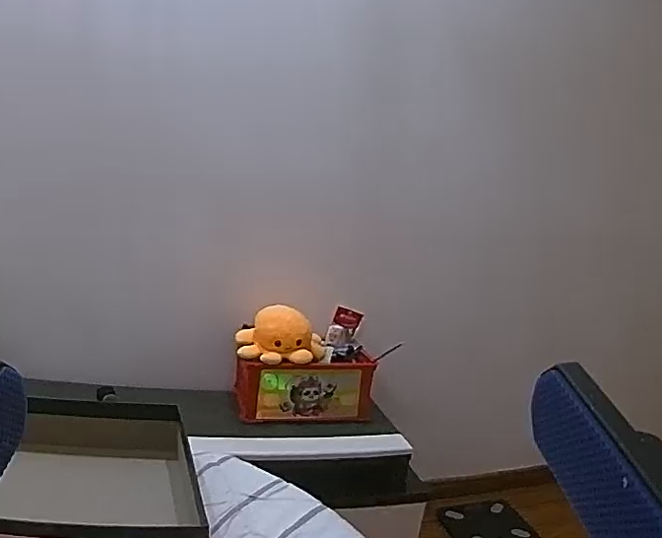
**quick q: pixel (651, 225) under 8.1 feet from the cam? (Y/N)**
Y

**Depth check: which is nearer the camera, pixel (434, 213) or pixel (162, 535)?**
pixel (162, 535)

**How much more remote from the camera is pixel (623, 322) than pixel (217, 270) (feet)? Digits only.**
1.4

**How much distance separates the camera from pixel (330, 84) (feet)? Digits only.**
5.1

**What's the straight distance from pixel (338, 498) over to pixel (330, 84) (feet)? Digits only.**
3.4

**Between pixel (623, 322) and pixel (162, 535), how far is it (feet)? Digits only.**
6.4

